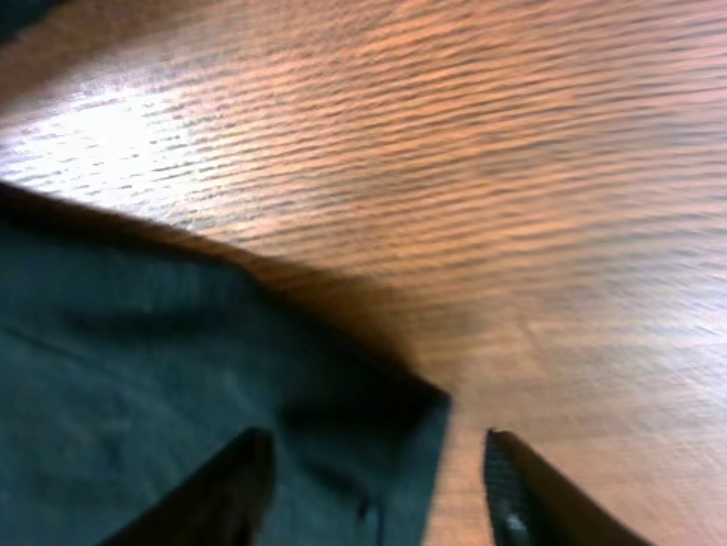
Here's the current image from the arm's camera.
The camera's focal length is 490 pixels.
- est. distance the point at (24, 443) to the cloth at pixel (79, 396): 27 millimetres
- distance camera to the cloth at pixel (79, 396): 135 millimetres
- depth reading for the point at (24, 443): 144 millimetres
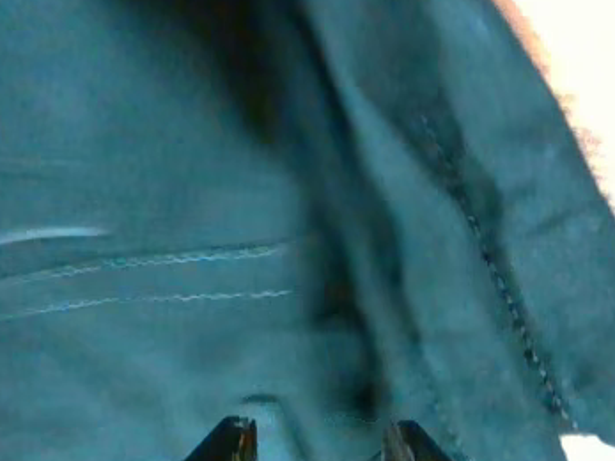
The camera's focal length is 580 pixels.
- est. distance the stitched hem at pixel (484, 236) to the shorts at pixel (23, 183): 106 millimetres
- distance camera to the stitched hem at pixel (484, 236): 119 millimetres
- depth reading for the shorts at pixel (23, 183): 137 millimetres
